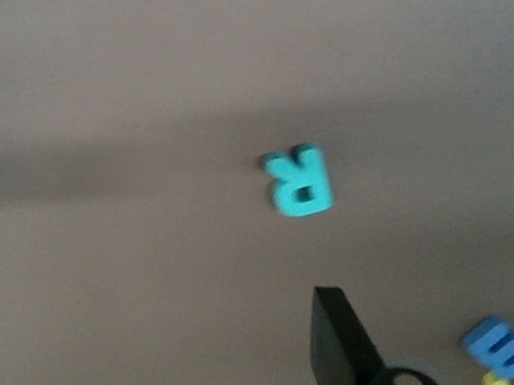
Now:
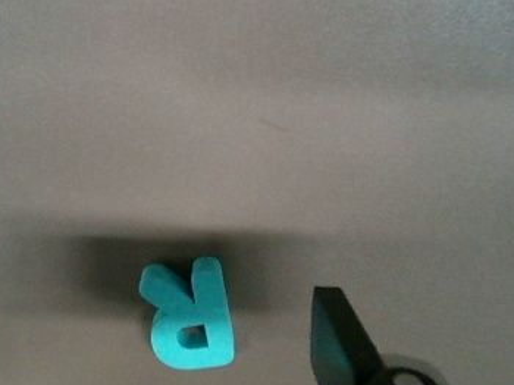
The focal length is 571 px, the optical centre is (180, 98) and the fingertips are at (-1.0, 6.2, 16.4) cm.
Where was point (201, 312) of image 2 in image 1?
[307, 177]
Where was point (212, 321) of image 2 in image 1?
[315, 181]
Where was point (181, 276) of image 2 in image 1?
[289, 157]
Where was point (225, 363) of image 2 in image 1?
[326, 208]
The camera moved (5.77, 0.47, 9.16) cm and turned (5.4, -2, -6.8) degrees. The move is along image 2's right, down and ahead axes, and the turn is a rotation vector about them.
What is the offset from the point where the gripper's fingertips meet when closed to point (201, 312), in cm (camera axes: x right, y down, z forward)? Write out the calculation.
In image 1: (307, 177)
Lens distortion: small
Without the rotation = (307, 177) rotated by (-5.4, 2, 6.8) degrees = (317, 250)
Parallax in x = 317 − 201 = 116 px
Pixels from centre = 317 − 180 = 137 px
Depth = (focal length × move right − pixels from centre × move ahead) / parallax = (571 × 5.77 − 137 × 9.16) / 116 = (3294.67 − 1254.92) / 116 = 2039.75 / 116 = 17.6 cm
Right of the camera = (x − centre x) × depth / focal length = (201 − 180) × 17.6 / 571 = 0.6 cm
Down from the camera = (y − centre y) × depth / focal length = (312 − 98) × 17.6 / 571 = 6.6 cm
Offset = (right, down, depth) − fingertips = (0.6, 6.6, 17.6) − (-1.0, 6.2, 16.4) = (1.6, 0.4, 1.2) cm
Between the fingers? maybe
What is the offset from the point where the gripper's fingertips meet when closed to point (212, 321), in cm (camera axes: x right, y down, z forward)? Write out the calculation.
In image 1: (315, 181)
Lens distortion: small
Without the rotation = (315, 181) rotated by (-5.4, 2, 6.8) degrees = (325, 255)
Parallax in x = 325 − 212 = 113 px
Pixels from centre = 325 − 180 = 145 px
Depth = (focal length × move right − pixels from centre × move ahead) / parallax = (571 × 5.77 − 145 × 9.16) / 113 = (3294.67 − 1328.2) / 113 = 1966.47 / 113 = 17.4 cm
Right of the camera = (x − centre x) × depth / focal length = (212 − 180) × 17.4 / 571 = 1.0 cm
Down from the camera = (y − centre y) × depth / focal length = (321 − 98) × 17.4 / 571 = 6.8 cm
Offset = (right, down, depth) − fingertips = (1.0, 6.8, 17.4) − (-1.0, 6.2, 16.4) = (2.0, 0.6, 1.0) cm
Between the fingers? maybe
